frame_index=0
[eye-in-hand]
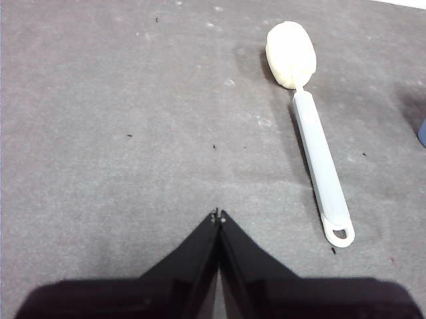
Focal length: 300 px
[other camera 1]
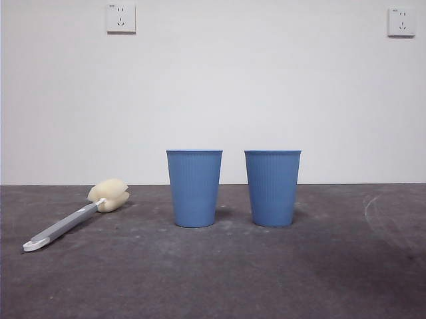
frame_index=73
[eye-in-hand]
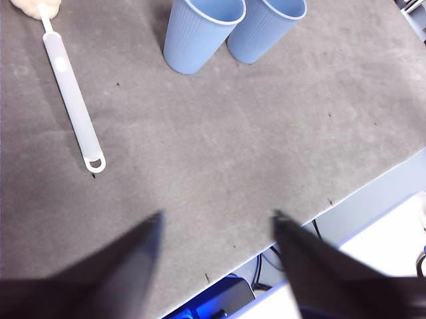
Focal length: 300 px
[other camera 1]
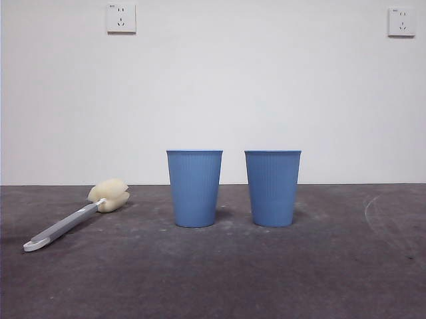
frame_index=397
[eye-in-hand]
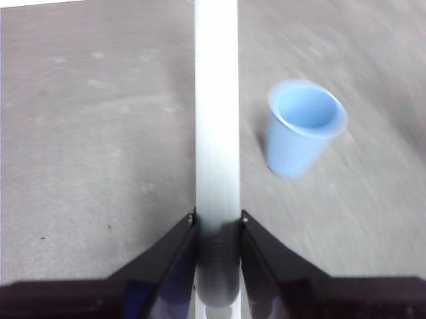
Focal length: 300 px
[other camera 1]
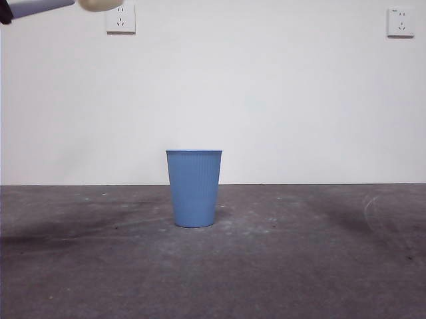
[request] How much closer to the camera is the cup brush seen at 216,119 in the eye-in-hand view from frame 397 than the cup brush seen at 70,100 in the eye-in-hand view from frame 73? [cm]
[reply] 20.3 cm.
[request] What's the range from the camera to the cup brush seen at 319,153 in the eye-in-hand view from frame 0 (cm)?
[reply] ~25.7 cm.
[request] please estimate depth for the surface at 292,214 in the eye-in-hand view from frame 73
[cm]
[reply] ~40.1 cm.
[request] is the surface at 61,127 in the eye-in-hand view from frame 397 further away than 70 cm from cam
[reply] No.
